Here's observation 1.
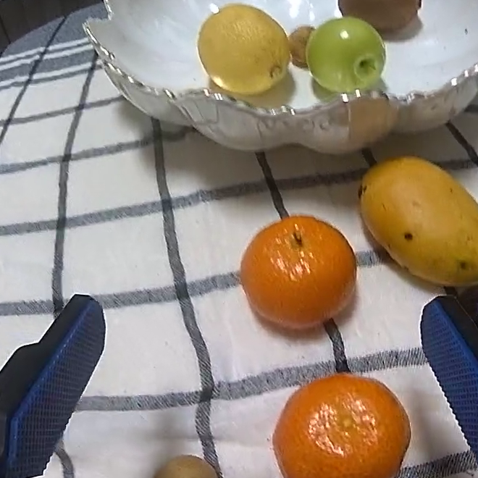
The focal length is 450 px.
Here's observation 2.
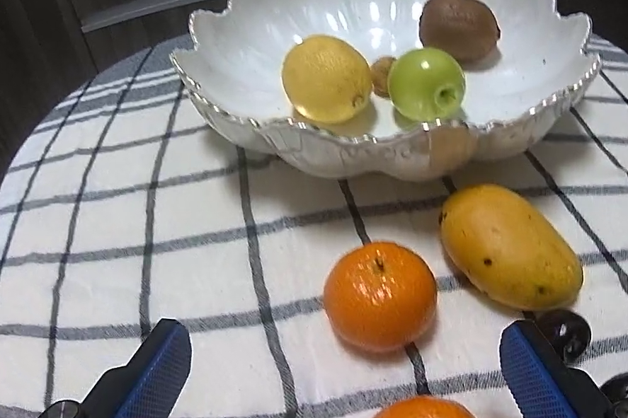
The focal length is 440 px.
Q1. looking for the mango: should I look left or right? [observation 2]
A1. right

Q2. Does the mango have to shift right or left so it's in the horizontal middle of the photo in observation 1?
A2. left

